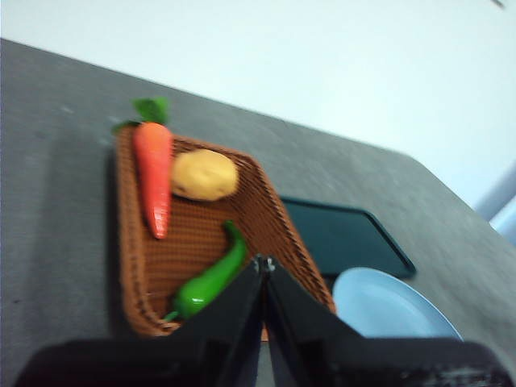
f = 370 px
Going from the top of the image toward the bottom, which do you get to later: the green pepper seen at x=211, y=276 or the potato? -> the green pepper
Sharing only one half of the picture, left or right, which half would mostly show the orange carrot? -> left
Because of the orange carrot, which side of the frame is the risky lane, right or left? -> left
